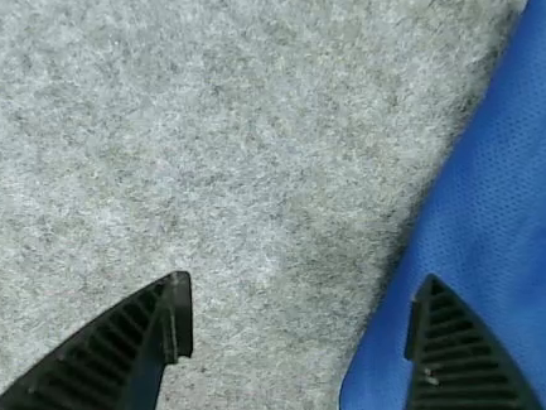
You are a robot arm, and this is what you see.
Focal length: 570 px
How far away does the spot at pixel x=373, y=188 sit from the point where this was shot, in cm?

~18.0 centimetres

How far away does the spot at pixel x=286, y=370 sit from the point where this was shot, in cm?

~20.0 centimetres

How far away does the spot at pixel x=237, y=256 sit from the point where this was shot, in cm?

~18.3 centimetres

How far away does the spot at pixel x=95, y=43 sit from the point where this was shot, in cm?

~15.7 centimetres

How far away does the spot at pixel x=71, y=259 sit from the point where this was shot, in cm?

~17.8 centimetres

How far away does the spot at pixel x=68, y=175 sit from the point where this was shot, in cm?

~16.9 centimetres

